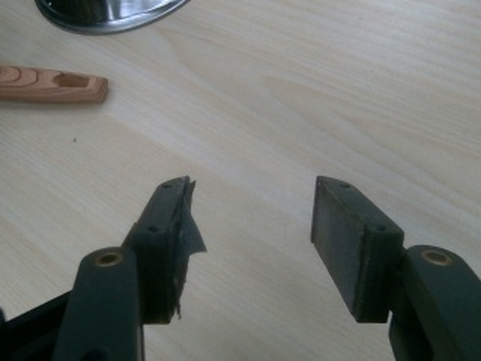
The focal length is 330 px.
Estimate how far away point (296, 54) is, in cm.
19.7
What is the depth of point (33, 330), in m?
0.061
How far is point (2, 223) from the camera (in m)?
0.183
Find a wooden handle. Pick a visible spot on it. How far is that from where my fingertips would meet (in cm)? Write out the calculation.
Where the fingertips would meet: pixel (249, 199), depth ~ 11.2 cm
Wooden handle: pixel (9, 83), depth ~ 19.8 cm
Ahead = object depth - fingertip depth = 19.8 - 11.2 = 8.6 cm
Right of the fingertips ~ -13.9 cm
Down from the fingertips ~ -6.6 cm
Straight-line distance = sqrt(ahead**2 + right**2 + down**2) = sqrt(8.6**2 + (-13.9)**2 + (-6.6)**2) = 17.6 cm
